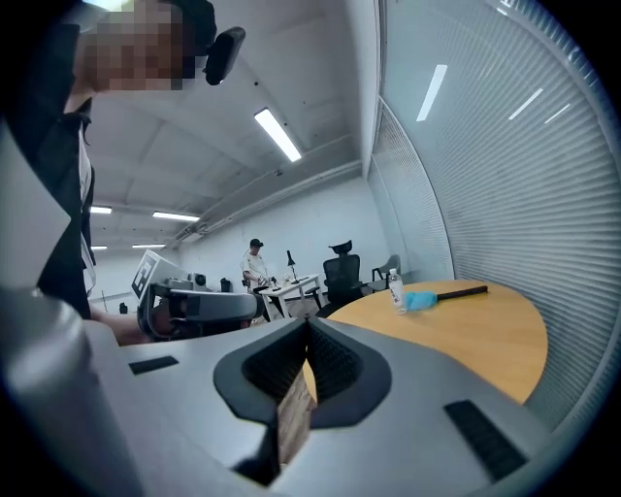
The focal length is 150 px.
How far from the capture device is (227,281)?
4523 mm

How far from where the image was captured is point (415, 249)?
1.526 meters

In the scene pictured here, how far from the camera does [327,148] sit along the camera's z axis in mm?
2933

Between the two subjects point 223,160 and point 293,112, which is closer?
point 293,112

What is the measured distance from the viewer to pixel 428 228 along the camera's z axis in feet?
3.631

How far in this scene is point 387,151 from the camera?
1.386 meters

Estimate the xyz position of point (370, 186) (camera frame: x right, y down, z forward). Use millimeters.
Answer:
(1277, -1279, 2829)

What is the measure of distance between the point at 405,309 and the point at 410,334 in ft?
0.624

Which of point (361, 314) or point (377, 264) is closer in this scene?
point (361, 314)

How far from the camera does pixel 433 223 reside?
3.290 ft

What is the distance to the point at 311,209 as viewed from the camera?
353.9 centimetres

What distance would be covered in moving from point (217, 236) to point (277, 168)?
340.5 cm

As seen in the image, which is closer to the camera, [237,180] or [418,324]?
[418,324]

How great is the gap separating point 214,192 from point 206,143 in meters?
1.638

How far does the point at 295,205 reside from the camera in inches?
145.62

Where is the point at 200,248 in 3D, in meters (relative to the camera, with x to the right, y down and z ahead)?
(-4.594, 0.056, 5.368)

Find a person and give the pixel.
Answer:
(255,264)

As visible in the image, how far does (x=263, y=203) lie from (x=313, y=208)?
133.5 cm
